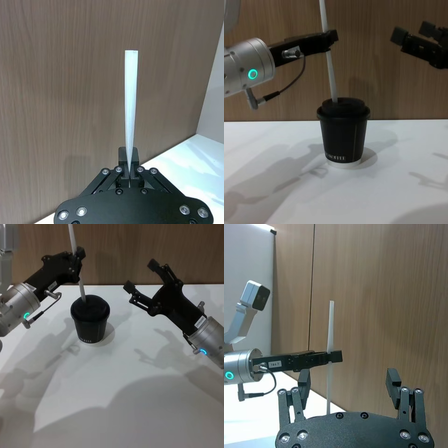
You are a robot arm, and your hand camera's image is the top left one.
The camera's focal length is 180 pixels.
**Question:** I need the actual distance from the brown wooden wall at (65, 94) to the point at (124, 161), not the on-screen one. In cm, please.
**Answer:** ~16.2cm

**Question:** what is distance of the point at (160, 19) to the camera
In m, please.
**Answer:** Close to 0.366m.

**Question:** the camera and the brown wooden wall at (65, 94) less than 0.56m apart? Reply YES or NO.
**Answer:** YES

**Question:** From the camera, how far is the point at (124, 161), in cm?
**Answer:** About 14.7cm.

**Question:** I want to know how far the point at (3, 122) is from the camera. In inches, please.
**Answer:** About 9.0in from the camera.

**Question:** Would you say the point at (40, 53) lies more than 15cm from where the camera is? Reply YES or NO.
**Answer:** YES

